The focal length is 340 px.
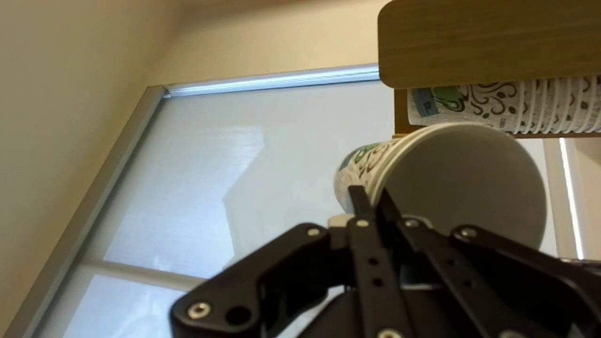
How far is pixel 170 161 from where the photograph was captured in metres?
1.483

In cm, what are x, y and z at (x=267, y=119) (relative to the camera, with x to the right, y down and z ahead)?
(-14.8, -21.0, 142.0)

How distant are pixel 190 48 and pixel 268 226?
1138 millimetres

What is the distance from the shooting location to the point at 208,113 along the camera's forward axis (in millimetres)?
1562

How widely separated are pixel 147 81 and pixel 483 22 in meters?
1.728

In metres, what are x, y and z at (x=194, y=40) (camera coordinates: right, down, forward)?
(-0.576, -0.686, 1.820)

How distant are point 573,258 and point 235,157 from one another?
110.3 cm

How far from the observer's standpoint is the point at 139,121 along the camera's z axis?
5.268 feet

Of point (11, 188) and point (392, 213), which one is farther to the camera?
point (11, 188)

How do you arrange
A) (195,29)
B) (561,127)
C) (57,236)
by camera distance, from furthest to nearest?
(195,29) → (57,236) → (561,127)

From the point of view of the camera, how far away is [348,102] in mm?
1319

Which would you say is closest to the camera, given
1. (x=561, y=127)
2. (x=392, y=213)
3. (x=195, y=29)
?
(x=392, y=213)

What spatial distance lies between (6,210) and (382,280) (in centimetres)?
151.4

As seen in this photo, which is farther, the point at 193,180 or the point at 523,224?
the point at 193,180

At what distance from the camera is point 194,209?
4.297 ft

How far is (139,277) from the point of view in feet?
4.066

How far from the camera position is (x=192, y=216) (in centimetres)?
129.4

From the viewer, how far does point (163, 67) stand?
1.788 m

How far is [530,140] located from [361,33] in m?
0.762

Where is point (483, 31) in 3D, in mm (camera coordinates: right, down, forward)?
(176, -135, 335)

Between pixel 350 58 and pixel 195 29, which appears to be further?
pixel 195 29

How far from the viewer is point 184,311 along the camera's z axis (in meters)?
0.083

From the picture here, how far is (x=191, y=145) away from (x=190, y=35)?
732mm
